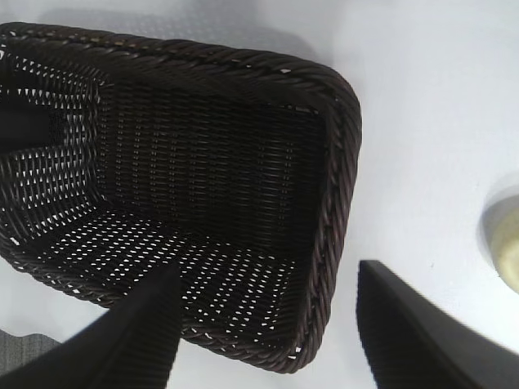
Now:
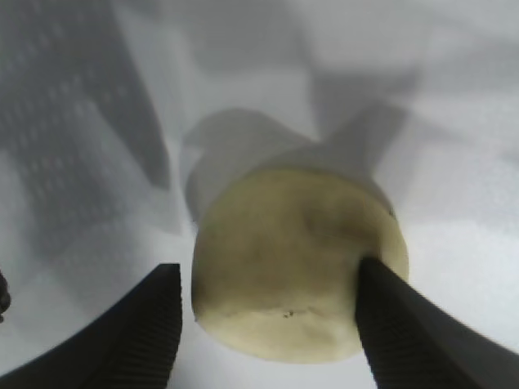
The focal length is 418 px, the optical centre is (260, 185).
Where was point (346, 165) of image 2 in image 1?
out of view
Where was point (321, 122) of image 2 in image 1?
out of view
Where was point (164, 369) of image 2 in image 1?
on the gripper
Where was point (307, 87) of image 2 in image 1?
out of view
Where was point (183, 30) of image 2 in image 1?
out of view
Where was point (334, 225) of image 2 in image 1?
out of view
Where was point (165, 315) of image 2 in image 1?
on the gripper
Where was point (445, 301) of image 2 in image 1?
out of view
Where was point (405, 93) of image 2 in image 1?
out of view
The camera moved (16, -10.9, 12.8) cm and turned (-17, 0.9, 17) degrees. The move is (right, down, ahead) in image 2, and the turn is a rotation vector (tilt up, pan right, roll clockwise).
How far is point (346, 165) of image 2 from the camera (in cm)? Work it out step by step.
Match in image 1: out of view, so can't triangulate
Estimated depth ≈ 12.3 cm
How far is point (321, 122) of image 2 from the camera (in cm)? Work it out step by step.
Match in image 1: out of view, so can't triangulate
Estimated depth ≈ 11.9 cm
